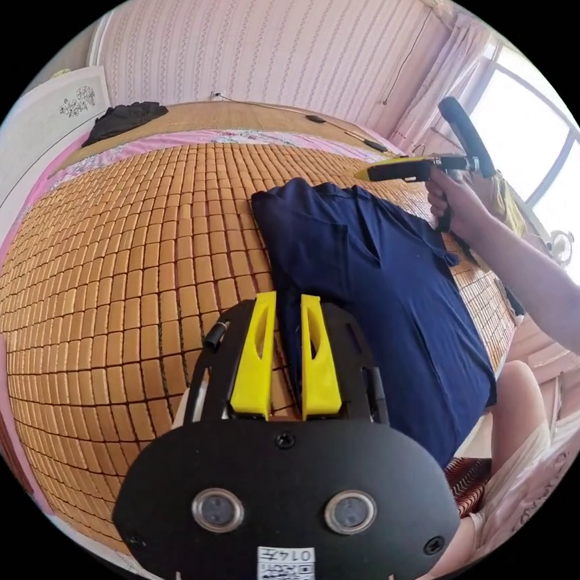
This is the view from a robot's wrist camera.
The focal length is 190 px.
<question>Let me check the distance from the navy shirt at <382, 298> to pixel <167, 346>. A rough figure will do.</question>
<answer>Around 307 mm, point to point.</answer>
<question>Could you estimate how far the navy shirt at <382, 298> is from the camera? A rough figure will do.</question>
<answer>Close to 279 mm.</answer>
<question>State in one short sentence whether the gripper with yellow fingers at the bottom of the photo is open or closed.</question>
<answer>The gripper is open, with a gap between its fingers.</answer>
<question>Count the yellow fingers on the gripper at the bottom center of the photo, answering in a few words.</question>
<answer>Two yellow fingers</answer>
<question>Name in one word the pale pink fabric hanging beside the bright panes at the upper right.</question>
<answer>Curtain</answer>
